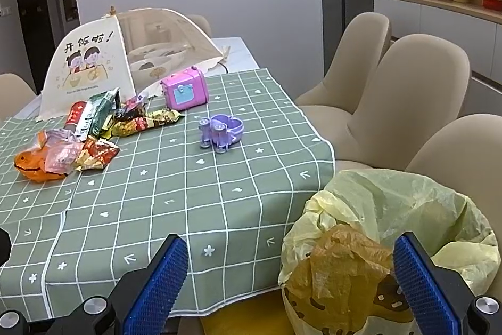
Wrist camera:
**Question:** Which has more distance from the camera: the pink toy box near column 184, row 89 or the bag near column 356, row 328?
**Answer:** The pink toy box

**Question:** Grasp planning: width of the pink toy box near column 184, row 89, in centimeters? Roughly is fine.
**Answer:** 9 cm

